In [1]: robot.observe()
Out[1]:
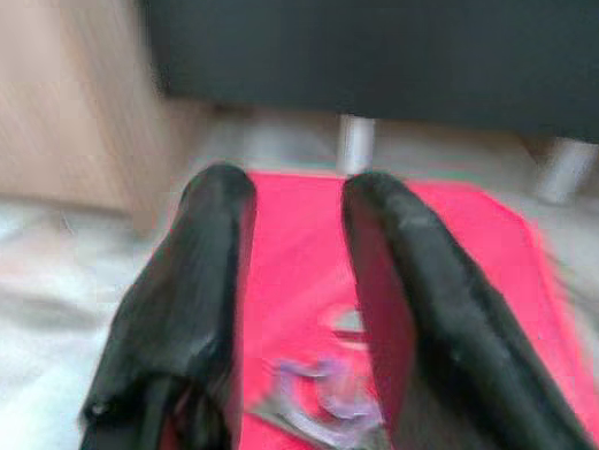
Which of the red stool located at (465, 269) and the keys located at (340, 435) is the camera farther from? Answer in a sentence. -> Between the red stool located at (465, 269) and the keys located at (340, 435), the object deeper in the scene is the keys.
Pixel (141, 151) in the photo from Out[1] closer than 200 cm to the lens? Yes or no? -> Yes
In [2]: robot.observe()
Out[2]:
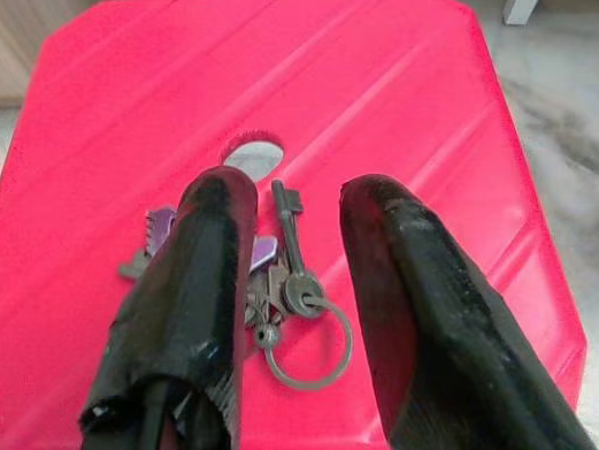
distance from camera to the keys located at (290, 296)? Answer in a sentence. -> Judging by eye, the keys located at (290, 296) are 18.7 cm from the camera.
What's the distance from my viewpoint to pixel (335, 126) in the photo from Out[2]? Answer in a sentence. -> Judging by eye, pixel (335, 126) in the photo from Out[2] is 22.9 cm from the camera.
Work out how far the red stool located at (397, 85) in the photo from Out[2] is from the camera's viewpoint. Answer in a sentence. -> Relative to the camera, the red stool located at (397, 85) in the photo from Out[2] sits at a depth of 24.0 cm.
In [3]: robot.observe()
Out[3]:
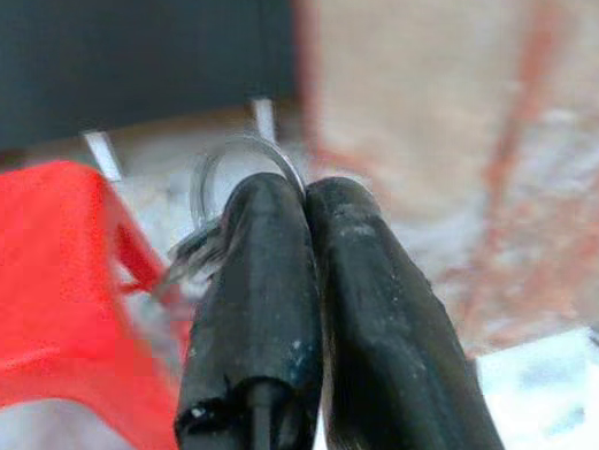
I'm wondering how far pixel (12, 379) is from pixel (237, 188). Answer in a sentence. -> Measured point to point, pixel (237, 188) and pixel (12, 379) are 38.0 cm apart.
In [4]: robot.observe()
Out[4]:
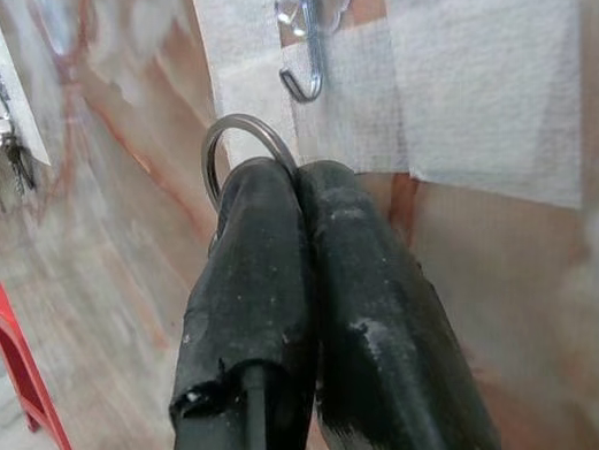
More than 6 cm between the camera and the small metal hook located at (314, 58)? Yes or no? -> Yes
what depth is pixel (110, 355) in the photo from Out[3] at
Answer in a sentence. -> The distance from the camera to pixel (110, 355) in the photo from Out[3] comes out to 40.5 cm.
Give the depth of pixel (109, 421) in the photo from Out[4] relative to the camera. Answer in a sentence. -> Pixel (109, 421) in the photo from Out[4] has a depth from the camera of 44.0 cm.
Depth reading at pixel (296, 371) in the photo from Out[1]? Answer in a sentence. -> Measured from the camera, pixel (296, 371) in the photo from Out[1] is 25.7 cm away.
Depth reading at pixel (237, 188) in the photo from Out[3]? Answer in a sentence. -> The picture puts pixel (237, 188) in the photo from Out[3] at a depth of 8.6 cm.
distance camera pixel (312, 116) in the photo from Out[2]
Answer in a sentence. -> Relative to the camera, pixel (312, 116) in the photo from Out[2] sits at a depth of 23.3 cm.
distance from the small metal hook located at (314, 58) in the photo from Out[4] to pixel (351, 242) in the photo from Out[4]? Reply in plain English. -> Straight-line distance, the small metal hook located at (314, 58) in the photo from Out[4] to pixel (351, 242) in the photo from Out[4]: 5.3 cm.
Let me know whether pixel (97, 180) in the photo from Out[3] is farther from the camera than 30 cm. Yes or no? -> Yes
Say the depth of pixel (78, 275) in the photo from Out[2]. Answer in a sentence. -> Pixel (78, 275) in the photo from Out[2] sits 20.1 cm from the camera.
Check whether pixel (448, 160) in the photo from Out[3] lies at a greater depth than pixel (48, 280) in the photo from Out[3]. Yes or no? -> No
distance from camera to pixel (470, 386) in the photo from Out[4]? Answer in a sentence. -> The z-distance from the camera to pixel (470, 386) in the photo from Out[4] is 6.7 cm.
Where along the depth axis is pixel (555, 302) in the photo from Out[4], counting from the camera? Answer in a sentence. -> Pixel (555, 302) in the photo from Out[4] has a depth from the camera of 9.4 cm.
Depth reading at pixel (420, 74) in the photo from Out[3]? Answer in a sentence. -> Seen from the camera, pixel (420, 74) in the photo from Out[3] lies at a depth of 26.5 cm.
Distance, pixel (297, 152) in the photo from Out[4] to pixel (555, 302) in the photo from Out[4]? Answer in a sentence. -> Pixel (555, 302) in the photo from Out[4] lies at a distance from pixel (297, 152) in the photo from Out[4] of about 6.9 cm.
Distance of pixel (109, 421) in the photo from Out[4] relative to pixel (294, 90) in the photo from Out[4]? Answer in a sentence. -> A straight line from pixel (294, 90) in the photo from Out[4] to pixel (109, 421) in the photo from Out[4] would be 42.9 cm long.
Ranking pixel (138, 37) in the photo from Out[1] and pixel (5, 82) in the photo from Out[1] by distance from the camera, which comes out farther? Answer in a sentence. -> Seen from the camera, of pixel (138, 37) in the photo from Out[1] and pixel (5, 82) in the photo from Out[1] the further one is pixel (138, 37) in the photo from Out[1].
